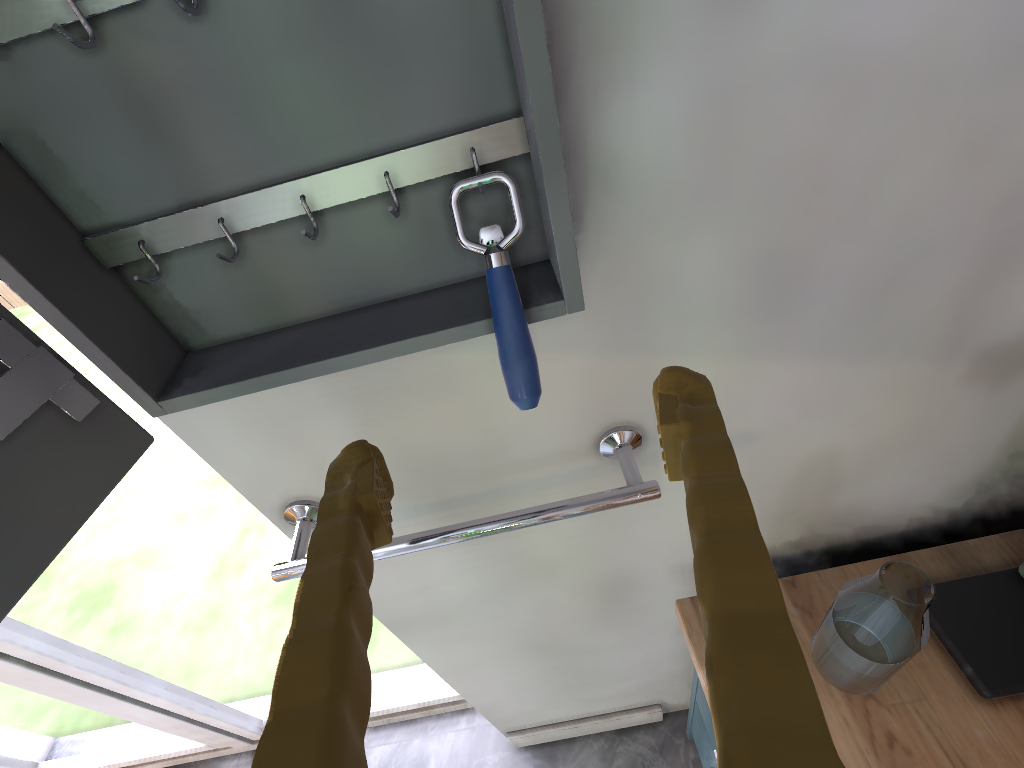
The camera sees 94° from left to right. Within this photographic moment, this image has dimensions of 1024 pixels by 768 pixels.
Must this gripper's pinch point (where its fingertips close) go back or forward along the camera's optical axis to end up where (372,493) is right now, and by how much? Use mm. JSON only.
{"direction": "back", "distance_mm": 36}

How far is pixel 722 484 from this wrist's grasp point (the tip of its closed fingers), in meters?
0.084

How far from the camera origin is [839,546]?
0.735 meters

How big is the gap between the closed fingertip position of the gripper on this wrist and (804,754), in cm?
12.7

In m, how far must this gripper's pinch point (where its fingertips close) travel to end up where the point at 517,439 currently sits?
0.315

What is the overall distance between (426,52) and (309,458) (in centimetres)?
36.6

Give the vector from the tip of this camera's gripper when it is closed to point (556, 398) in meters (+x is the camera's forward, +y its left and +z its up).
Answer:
(0.280, -0.040, 0.005)

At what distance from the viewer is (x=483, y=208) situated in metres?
0.307

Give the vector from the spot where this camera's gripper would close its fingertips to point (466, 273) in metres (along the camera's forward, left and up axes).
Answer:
(0.164, 0.035, 0.096)

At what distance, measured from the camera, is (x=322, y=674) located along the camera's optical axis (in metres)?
0.078

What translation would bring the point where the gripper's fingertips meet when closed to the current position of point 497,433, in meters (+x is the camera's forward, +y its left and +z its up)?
(0.304, 0.017, -0.031)

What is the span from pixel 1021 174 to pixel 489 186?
15.44 inches

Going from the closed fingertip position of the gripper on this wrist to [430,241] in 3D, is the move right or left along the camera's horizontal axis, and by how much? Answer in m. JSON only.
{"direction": "left", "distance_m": 0.057}

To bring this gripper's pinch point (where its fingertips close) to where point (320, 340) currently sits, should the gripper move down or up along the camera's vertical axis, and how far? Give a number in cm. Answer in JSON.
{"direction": "up", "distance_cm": 4.8}

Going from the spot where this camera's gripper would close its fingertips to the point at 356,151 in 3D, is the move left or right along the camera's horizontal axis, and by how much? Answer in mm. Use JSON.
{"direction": "left", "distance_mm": 93}

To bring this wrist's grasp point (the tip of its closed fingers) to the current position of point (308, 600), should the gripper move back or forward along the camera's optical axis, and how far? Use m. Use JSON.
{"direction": "back", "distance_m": 0.076}

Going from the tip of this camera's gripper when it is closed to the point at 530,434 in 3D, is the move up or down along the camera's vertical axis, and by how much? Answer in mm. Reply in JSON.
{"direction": "down", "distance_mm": 33}

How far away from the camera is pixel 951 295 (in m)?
0.420

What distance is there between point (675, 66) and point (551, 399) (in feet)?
0.890

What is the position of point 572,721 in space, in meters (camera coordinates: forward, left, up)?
(1.255, -0.159, -0.888)
